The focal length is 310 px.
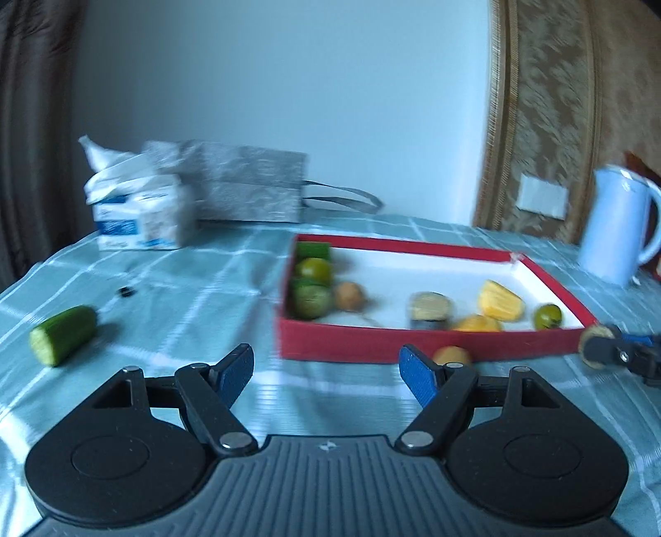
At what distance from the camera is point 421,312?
0.23m

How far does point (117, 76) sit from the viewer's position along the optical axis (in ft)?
2.04

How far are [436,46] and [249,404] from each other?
33.85 inches

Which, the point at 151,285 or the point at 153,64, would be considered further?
the point at 153,64

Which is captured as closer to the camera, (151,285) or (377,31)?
(151,285)

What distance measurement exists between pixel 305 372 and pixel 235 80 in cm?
76.2

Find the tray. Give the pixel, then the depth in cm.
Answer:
[351, 343], 20.7 cm

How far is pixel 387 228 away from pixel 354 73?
43.5 cm

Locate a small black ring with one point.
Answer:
(127,291)

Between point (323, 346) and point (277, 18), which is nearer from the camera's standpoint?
point (323, 346)

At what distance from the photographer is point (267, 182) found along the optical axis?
1.574ft

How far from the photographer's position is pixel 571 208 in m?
0.68

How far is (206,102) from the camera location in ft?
2.24

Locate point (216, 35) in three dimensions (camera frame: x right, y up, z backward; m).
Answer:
(-0.297, 0.641, -0.600)

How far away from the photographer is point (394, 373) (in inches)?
8.38

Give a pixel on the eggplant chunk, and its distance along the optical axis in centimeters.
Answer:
(586, 341), 16.1 centimeters

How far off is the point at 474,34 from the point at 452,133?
313 mm

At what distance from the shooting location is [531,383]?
81 mm

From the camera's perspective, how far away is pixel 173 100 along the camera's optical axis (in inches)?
26.52

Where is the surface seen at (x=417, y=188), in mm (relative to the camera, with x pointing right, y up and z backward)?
(238, 227, -768)
